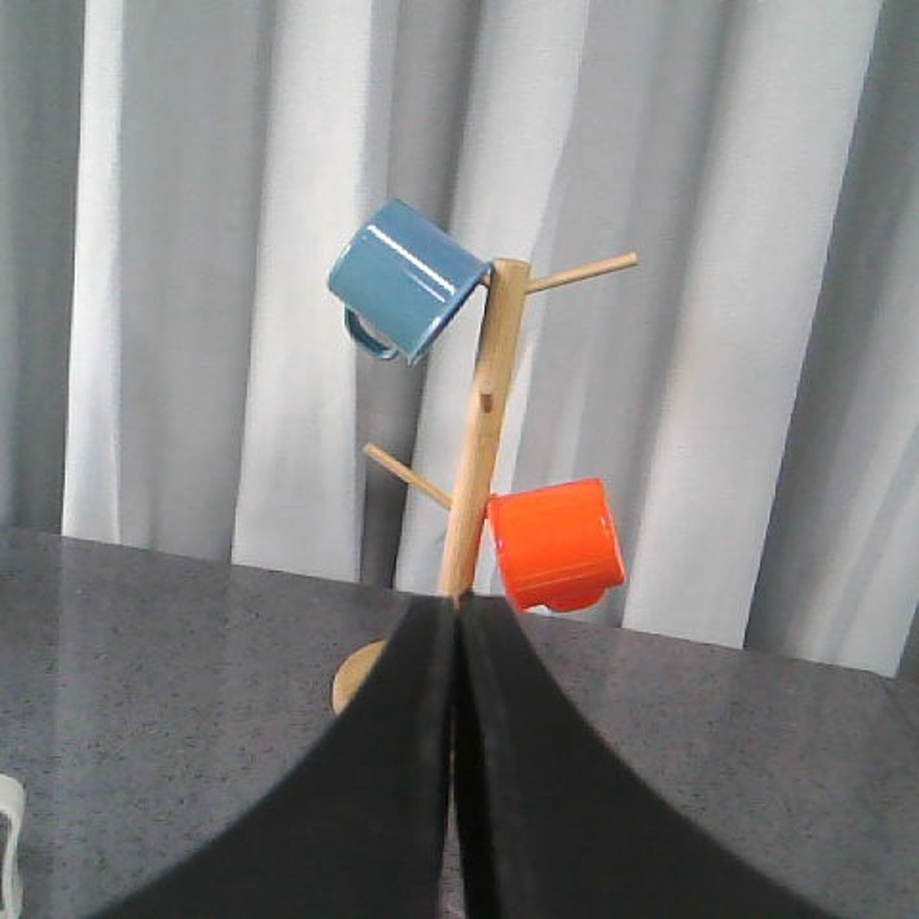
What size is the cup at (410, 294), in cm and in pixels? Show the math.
Actual size ≈ 6.9 cm
Edge pixels: (346, 246), (447, 322)
Size in the image = √((447 - 346)² + (322 - 246)²) = 126 px
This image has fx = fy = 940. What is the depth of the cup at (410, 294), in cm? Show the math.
Depth = focal length × actual size / size in the image = 940 × 6.9 / 126 = 51.5 cm
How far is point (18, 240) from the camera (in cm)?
69.9
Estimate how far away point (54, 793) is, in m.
0.485
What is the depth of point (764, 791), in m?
0.576
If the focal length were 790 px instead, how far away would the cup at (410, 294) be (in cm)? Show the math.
Depth = focal length × actual size / size in the image = 790 × 6.9 / 126 = 43.3 cm
